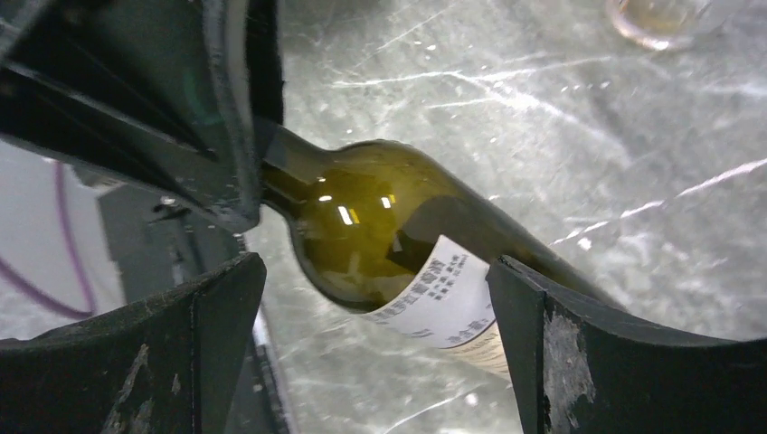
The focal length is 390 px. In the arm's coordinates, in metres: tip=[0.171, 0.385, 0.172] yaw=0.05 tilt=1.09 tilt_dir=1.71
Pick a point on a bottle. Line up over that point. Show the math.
Bottle: at (401, 237)
Going straight down, the gripper lands at: (375, 264)
Offset right in the image ≈ 0.011 m
Offset up in the image ≈ 0.008 m
Image right, in the arm's axes = (cos(yaw), sin(yaw)) = (cos(0.05), sin(0.05)) = (0.999, 0.050)
Image up, in the arm's axes = (-sin(yaw), cos(yaw)) = (-0.050, 0.999)
Move = offset right · image right + offset up · image up = 0.011 · (0.999, 0.050) + 0.008 · (-0.050, 0.999) = (0.011, 0.009) m
Goal = tip + move = (0.171, 0.385) + (0.011, 0.009) = (0.182, 0.394) m
Distance to move = √(0.011² + 0.009²) = 0.014 m
Lined up before the move (within 0.02 m)? 0.014 < 0.02, so yes
